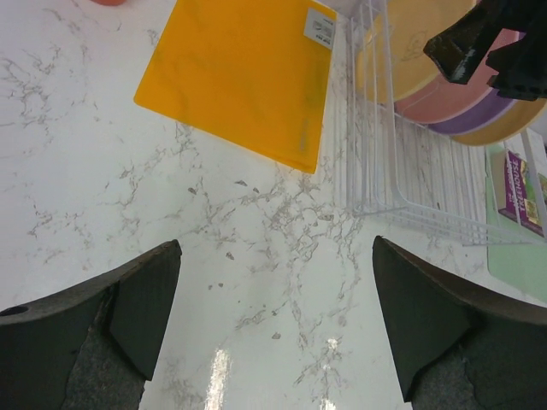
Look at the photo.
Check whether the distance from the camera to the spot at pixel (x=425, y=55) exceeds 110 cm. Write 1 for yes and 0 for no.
0
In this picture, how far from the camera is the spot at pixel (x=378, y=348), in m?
Its depth is about 0.432 m.
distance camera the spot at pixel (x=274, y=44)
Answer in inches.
It's roughly 19.8 in from the lens.
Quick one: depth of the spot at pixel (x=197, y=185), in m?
0.386 m, roughly.
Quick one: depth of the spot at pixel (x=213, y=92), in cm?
43.2 cm, roughly.
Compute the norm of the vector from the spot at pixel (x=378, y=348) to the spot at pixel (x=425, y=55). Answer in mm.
Roughly 400 mm.
